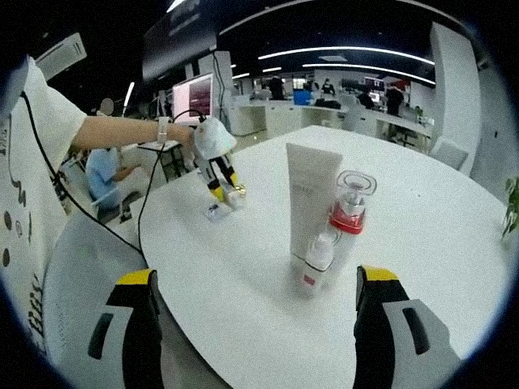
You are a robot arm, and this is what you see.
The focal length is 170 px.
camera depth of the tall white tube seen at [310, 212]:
0.184 m
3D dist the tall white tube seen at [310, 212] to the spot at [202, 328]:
0.212 m
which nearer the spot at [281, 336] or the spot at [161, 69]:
the spot at [281, 336]
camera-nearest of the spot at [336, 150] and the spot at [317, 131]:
the spot at [336, 150]
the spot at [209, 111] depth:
0.638 m
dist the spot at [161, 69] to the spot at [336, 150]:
0.889 m
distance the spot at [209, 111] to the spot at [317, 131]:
0.652 m
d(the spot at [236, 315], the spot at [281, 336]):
0.070 m
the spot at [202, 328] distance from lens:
0.175 m
